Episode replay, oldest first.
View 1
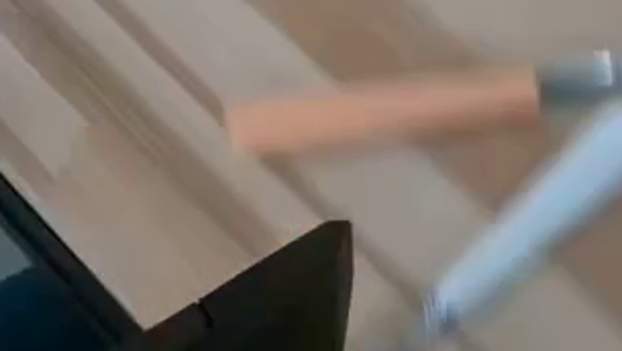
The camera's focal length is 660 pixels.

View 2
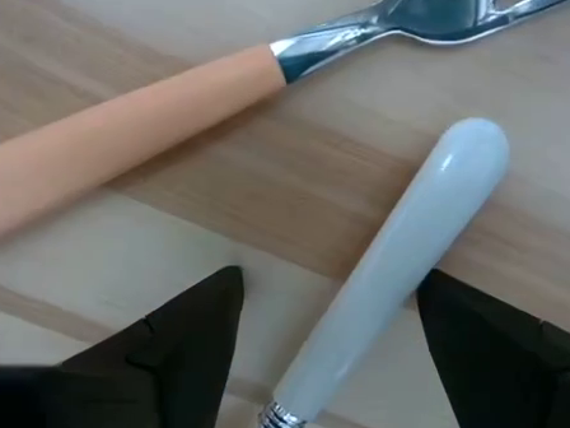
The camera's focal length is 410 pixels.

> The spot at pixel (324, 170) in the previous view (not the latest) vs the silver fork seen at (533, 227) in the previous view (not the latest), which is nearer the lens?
the silver fork seen at (533, 227) in the previous view (not the latest)
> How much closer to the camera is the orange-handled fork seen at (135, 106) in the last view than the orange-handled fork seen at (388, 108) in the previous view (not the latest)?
12.7cm
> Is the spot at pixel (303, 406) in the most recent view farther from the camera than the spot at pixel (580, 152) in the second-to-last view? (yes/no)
no
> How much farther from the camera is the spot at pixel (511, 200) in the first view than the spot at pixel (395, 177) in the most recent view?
10.6cm
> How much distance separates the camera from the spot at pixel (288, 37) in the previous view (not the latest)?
about 23.5cm
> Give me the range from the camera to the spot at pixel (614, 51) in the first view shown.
about 17.4cm
